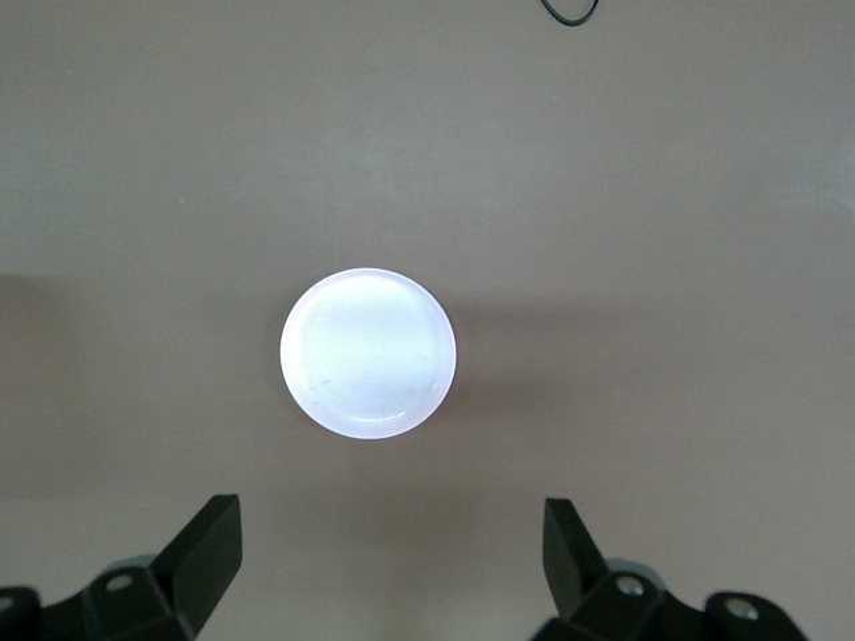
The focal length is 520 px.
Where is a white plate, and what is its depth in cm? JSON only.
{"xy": [366, 350], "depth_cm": 56.0}
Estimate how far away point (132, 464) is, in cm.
58.2
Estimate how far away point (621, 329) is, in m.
0.561
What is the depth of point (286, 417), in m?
0.575
